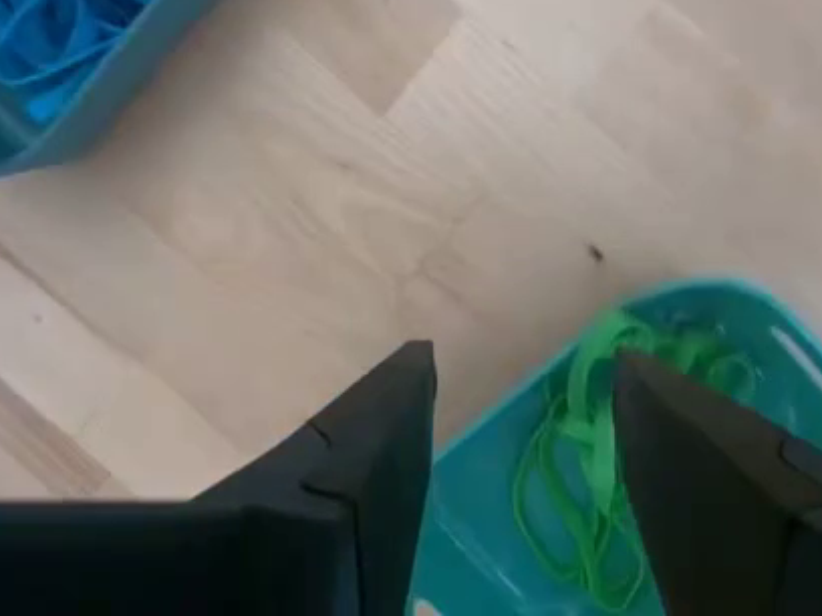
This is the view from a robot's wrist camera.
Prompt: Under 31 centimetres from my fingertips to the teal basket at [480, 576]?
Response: Yes.

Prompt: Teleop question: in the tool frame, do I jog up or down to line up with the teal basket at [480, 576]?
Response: Down.

